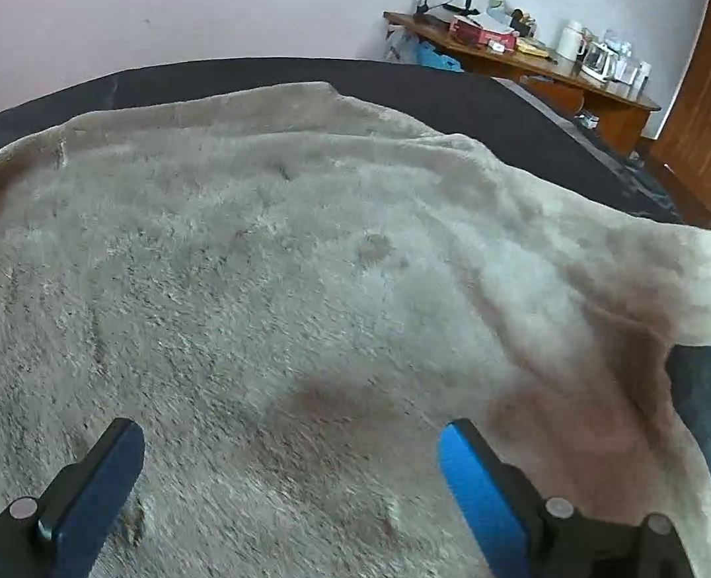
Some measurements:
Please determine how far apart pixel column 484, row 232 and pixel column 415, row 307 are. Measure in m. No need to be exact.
That's roughly 0.09 metres.
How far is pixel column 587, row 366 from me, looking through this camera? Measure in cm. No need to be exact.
20 centimetres or so.
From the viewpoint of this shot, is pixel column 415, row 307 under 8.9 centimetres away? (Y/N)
N
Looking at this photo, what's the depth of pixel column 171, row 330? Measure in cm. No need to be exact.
Looks like 17 centimetres.
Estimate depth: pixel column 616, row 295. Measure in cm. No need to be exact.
The camera is 23 centimetres from pixel column 616, row 295.
